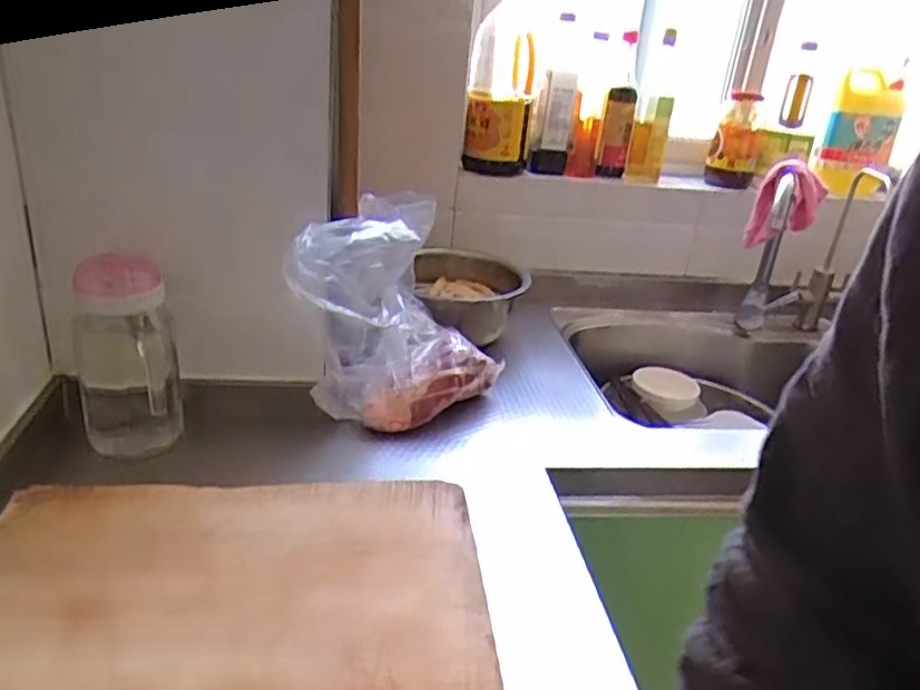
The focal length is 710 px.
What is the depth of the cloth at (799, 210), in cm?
111.5
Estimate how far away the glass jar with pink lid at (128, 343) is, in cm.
69.7
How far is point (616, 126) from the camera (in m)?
1.261
